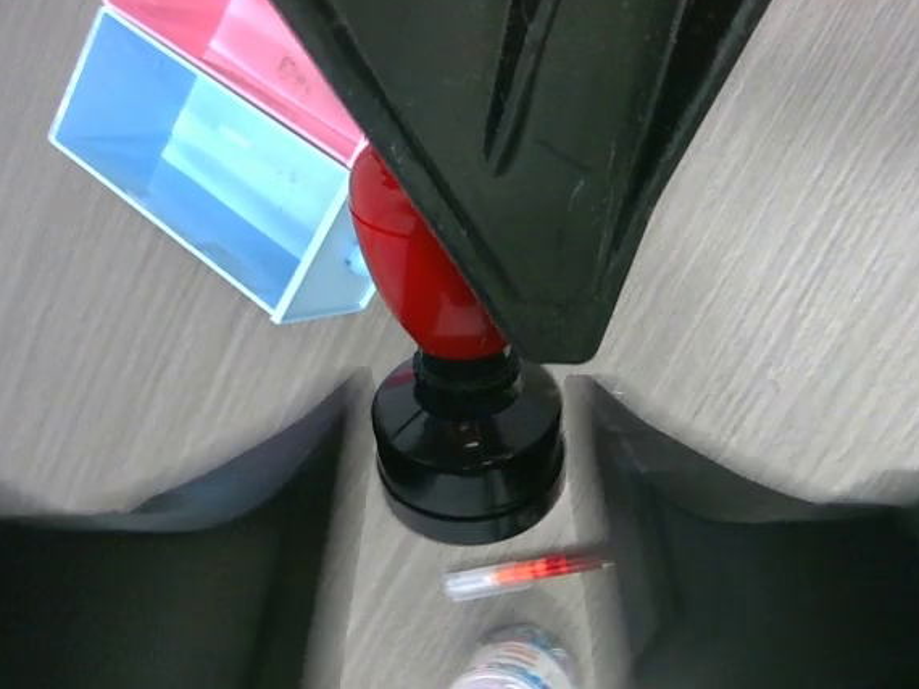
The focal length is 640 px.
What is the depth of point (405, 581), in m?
0.344
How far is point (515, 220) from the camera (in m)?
0.084
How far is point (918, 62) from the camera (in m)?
0.271
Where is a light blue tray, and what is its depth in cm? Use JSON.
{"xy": [221, 176], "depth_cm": 37.0}
